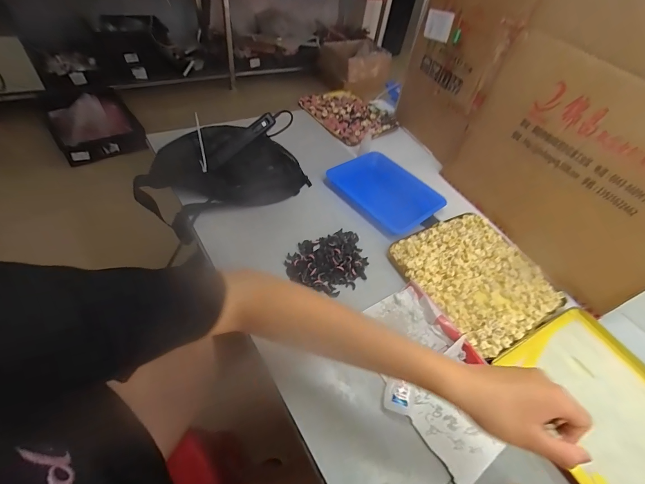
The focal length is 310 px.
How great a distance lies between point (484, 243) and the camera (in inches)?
22.00

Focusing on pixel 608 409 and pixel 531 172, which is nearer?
pixel 608 409

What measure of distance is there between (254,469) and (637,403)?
23.57 inches

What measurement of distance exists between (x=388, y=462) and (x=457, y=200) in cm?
51.5

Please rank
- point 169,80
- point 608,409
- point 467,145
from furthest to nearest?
1. point 169,80
2. point 467,145
3. point 608,409

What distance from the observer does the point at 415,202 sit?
628mm

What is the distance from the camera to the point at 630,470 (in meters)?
0.36

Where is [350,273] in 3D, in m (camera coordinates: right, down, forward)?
(0.048, 0.052, 0.508)

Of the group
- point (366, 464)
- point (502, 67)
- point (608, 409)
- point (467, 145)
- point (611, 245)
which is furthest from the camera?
point (467, 145)

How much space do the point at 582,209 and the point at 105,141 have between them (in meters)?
1.97

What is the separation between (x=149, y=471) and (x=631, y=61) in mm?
853

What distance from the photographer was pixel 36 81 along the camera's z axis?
63.53 inches

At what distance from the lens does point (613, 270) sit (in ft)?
1.60

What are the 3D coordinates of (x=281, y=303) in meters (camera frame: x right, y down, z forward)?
(-0.039, 0.059, 0.298)

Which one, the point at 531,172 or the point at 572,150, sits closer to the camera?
the point at 572,150

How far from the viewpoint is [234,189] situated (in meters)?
0.58

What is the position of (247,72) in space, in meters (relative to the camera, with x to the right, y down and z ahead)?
(-0.544, -1.252, 2.314)

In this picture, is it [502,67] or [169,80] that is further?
[169,80]

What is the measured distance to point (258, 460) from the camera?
1.751 feet

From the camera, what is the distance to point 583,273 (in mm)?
522

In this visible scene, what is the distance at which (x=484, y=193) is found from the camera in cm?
65.3

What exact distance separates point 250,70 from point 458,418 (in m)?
2.54

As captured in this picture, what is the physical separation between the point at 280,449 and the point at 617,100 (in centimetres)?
78.0
